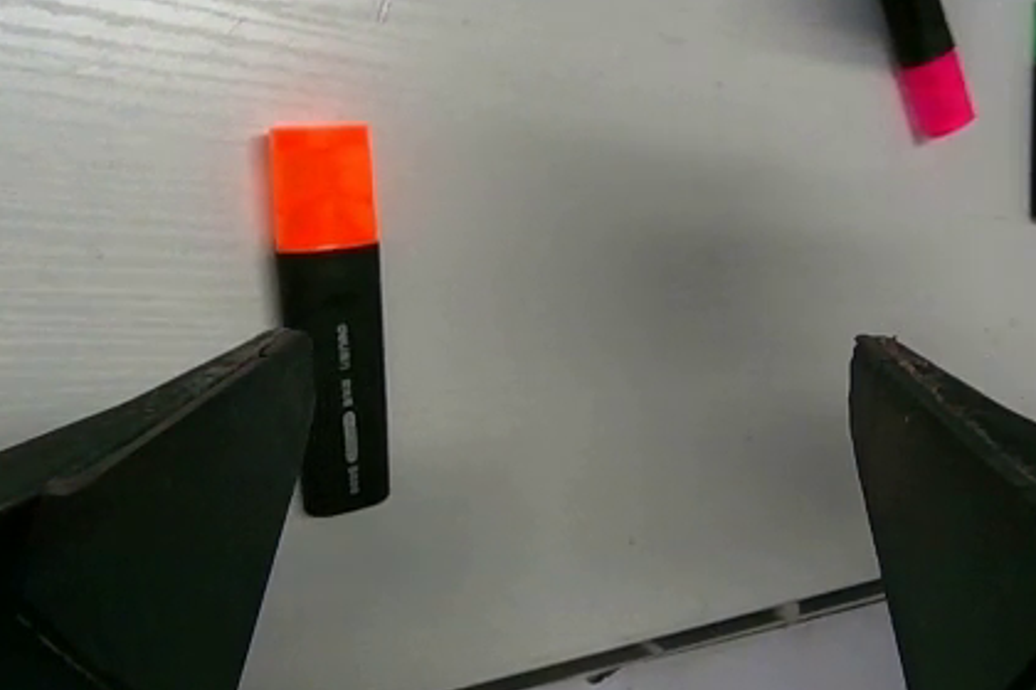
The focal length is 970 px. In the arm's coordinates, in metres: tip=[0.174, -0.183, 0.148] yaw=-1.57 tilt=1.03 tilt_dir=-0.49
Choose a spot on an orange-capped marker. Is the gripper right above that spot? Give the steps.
Orange-capped marker: at (326, 311)
Going straight down, the gripper lands at: (295, 301)
Gap right in the image: about 0.008 m
Gap up in the image: about -0.003 m
Image right, in the arm's axes = (cos(yaw), sin(yaw)) = (cos(-1.57), sin(-1.57)) = (0.001, -1.000)
Image up, in the arm's axes = (-sin(yaw), cos(yaw)) = (1.000, 0.001)
Move = gap right * image right + gap up * image up = 0.008 * (0.001, -1.000) + (-0.003) * (1.000, 0.001) = (-0.003, -0.008) m
Target = tip + move = (0.174, -0.183) + (-0.003, -0.008) = (0.171, -0.191) m
Length of the move = sqrt((-0.003)^2 + (-0.008)^2) = 0.009 m
Lined up (within 0.02 m)? 0.009 < 0.02, so yes
